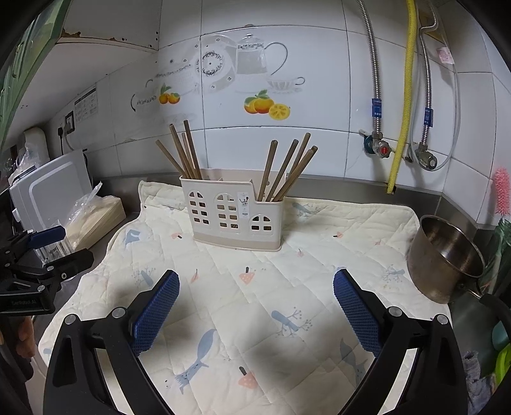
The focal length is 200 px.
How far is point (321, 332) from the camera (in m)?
0.222
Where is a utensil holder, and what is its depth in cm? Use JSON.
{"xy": [226, 214], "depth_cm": 35.5}
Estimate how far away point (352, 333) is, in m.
0.211
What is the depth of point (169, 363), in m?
0.181
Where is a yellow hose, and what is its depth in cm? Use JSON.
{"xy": [391, 179], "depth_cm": 37.6}
